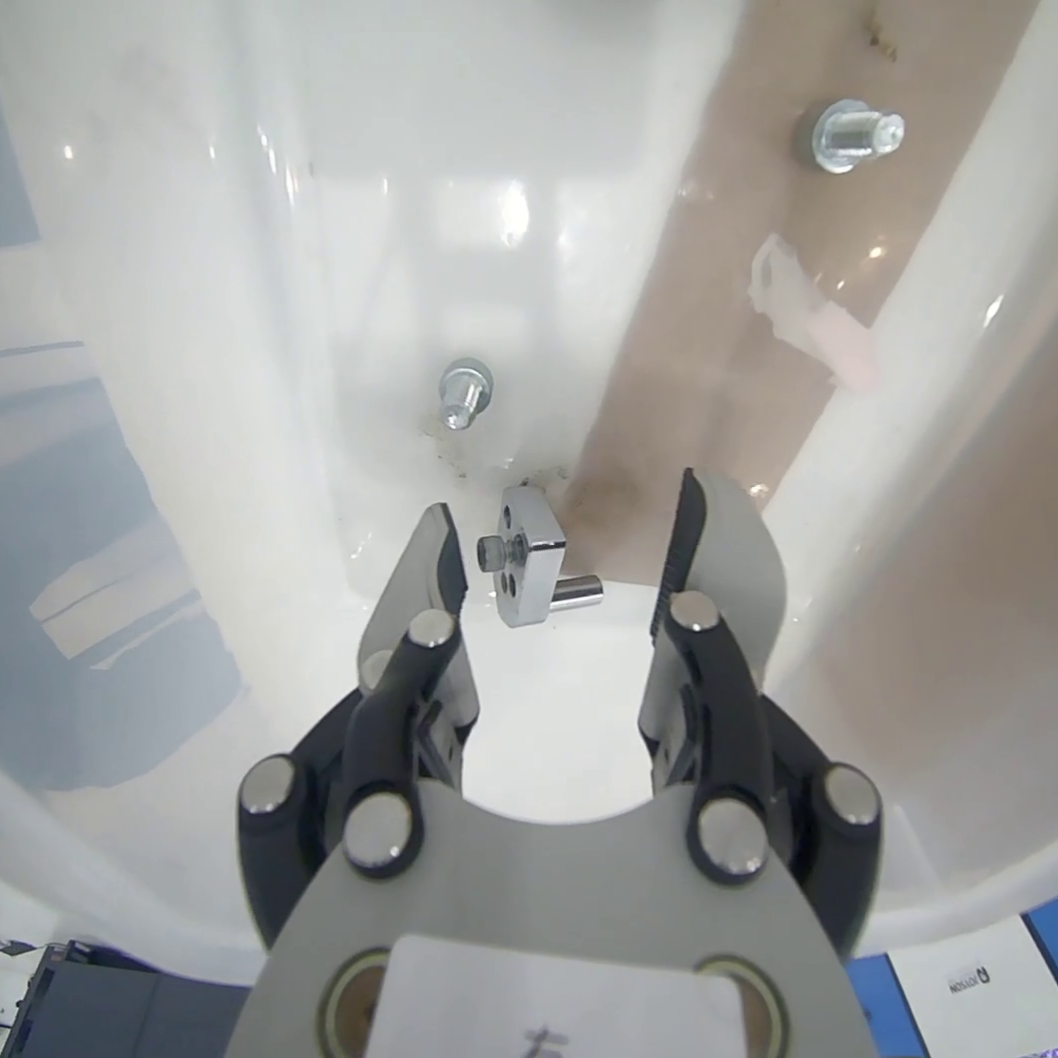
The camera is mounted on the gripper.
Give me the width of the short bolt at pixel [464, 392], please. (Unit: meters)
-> 0.013 m
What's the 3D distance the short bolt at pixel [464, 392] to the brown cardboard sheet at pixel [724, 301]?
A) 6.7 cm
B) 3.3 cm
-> A
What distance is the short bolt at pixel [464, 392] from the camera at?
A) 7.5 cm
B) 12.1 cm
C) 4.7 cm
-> B
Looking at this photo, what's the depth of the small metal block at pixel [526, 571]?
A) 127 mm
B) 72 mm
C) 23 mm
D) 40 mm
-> A
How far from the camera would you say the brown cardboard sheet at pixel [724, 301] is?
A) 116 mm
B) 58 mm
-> A
